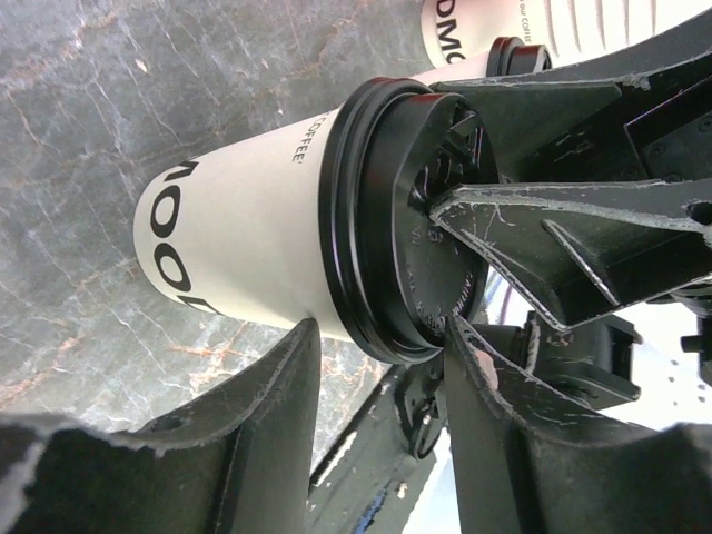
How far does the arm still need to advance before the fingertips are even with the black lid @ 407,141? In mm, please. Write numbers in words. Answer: twenty-three millimetres
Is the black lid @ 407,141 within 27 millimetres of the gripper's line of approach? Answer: no
